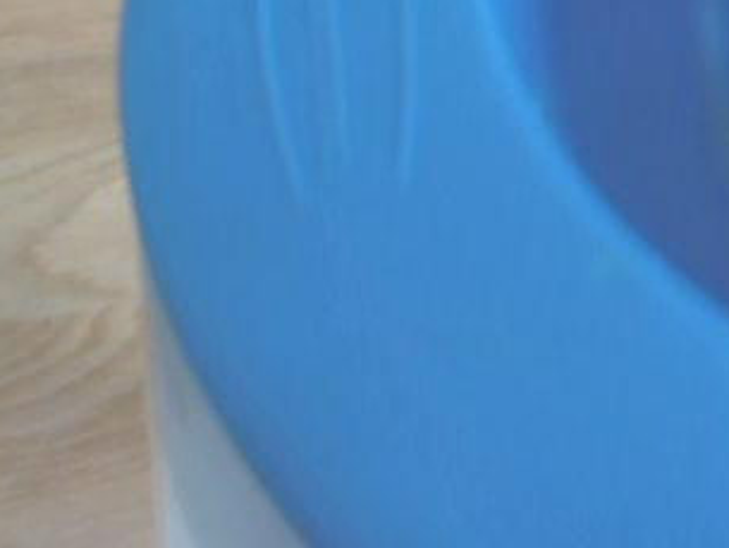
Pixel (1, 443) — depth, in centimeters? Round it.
I'd say 34 cm.
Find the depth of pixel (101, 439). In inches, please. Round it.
The depth is 14 in.
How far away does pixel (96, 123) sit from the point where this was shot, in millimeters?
Its depth is about 385 mm.
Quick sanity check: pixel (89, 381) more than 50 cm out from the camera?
No.
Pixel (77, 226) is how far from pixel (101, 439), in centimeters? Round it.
Straight line: 6 cm.
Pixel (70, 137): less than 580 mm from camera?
Yes.
